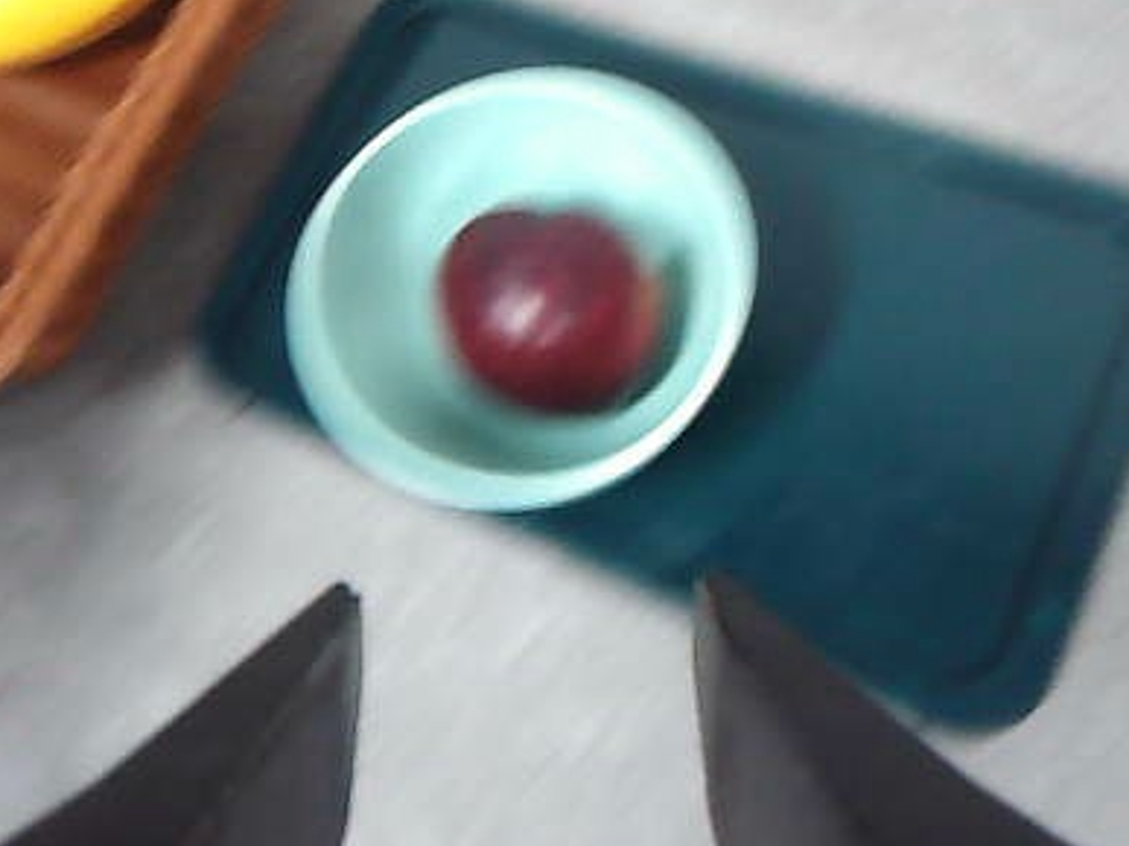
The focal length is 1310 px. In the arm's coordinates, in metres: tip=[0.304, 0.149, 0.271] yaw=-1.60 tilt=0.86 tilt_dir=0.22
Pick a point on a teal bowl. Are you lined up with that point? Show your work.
Teal bowl: pixel (371, 296)
Going straight down, the gripper lands at: (773, 832)
Error right in the image ≈ -0.097 m
Error up in the image ≈ 0.138 m
Image right, in the arm's axes = (cos(yaw), sin(yaw)) = (cos(-1.60), sin(-1.60)) = (-0.029, -1.000)
Image up, in the arm's axes = (-sin(yaw), cos(yaw)) = (1.000, -0.029)
Move = error right · image right + error up · image up = -0.097 · (-0.029, -1.000) + 0.138 · (1.000, -0.029) = (0.141, 0.093) m
Target = tip + move = (0.304, 0.149) + (0.141, 0.093) = (0.445, 0.242) m
Distance to move = √(0.141² + 0.093²) = 0.169 m
Lined up (within 0.02 m)? 0.169 ≥ 0.02, so no
